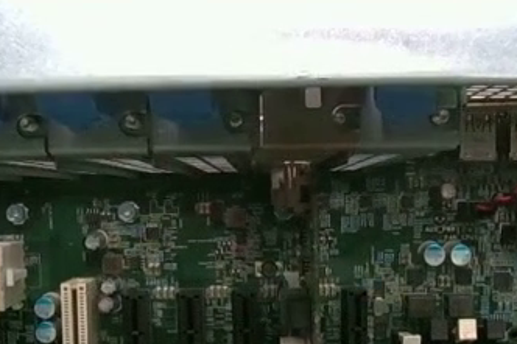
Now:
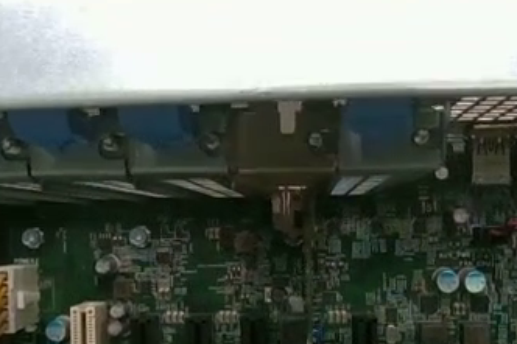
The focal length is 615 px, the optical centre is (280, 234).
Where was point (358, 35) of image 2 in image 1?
[414, 22]
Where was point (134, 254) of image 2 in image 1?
[123, 229]
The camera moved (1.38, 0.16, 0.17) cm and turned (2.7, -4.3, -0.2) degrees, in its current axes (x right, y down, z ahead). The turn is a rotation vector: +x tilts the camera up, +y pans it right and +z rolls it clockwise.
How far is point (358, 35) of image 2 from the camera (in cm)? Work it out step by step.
Same point in image 1: (414, 22)
Lens distortion: small
Without the rotation = (414, 22) rotated by (-2.7, 4.3, 0.2) degrees = (462, 51)
Parallax in x = 462 - 358 = 104 px
Pixels from centre = 462 - 280 = 182 px
Depth = (focal length × move right - pixels from centre × move ahead) / parallax = (615 × 1.38 - 182 × 0.17) / 104 = (848.7 - 30.94) / 104 = 817.76 / 104 = 7.9 cm
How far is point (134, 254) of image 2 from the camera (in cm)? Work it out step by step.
Same point in image 1: (123, 229)
Lens distortion: small
Without the rotation = (123, 229) rotated by (-2.7, 4.3, 0.2) degrees = (171, 257)
Parallax in x = 171 - 134 = 37 px
Pixels from centre = 171 - 280 = -109 px
Depth = (focal length × move right - pixels from centre × move ahead) / parallax = (615 × 1.38 - (-109) × 0.17) / 37 = (848.7 - (-18.53)) / 37 = 867.23 / 37 = 23.4 cm
